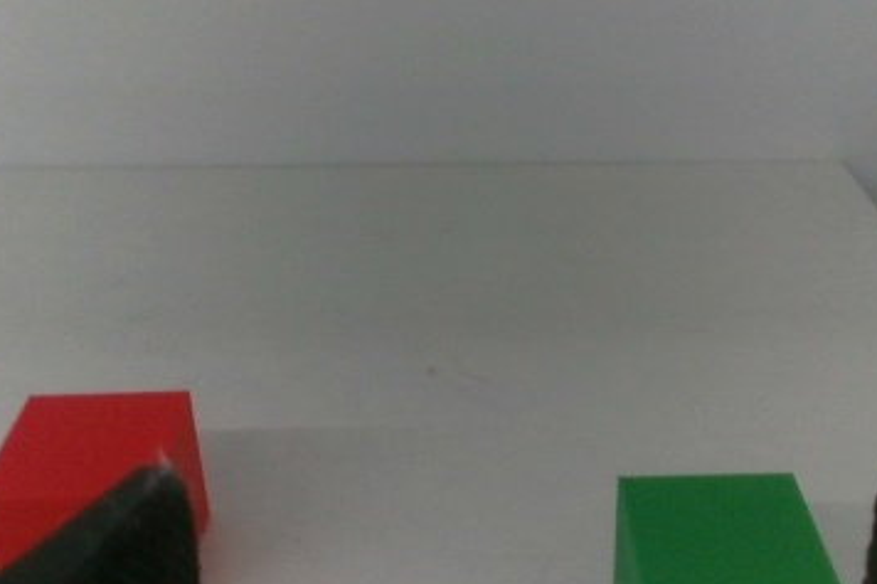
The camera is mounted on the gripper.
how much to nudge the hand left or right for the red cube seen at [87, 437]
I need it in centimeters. Roughly 12.4 centimeters left for the red cube seen at [87, 437].
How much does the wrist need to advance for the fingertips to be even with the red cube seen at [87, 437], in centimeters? Roughly 19.5 centimeters ahead of the tips.
